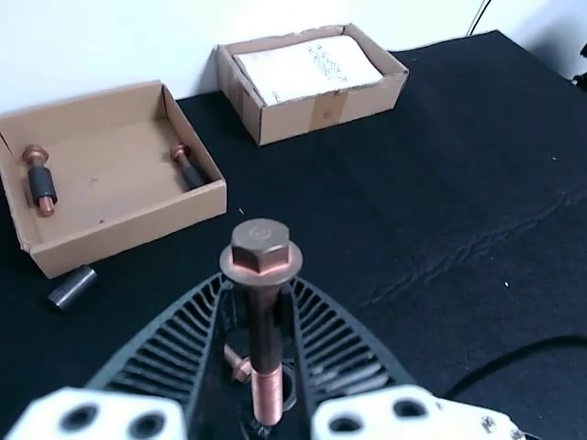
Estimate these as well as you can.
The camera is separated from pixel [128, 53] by 355 millimeters.
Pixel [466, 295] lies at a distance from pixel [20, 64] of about 402 millimeters.
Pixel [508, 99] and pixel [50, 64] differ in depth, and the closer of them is pixel [50, 64].
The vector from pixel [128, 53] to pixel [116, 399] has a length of 345 millimeters.
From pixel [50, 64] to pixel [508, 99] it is 512 millimeters.
